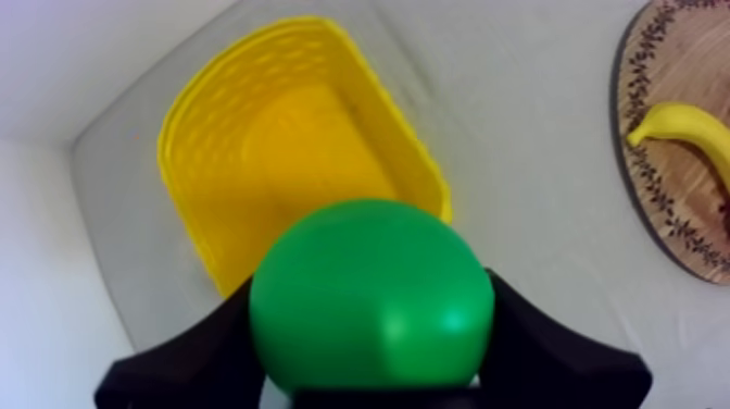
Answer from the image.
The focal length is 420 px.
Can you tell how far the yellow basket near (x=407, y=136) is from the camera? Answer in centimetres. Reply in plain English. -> In camera coordinates, the yellow basket near (x=407, y=136) has a depth of 27.4 centimetres.
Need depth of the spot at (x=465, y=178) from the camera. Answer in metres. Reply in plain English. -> The camera is separated from the spot at (x=465, y=178) by 0.379 metres.
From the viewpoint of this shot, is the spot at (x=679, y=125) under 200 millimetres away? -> no
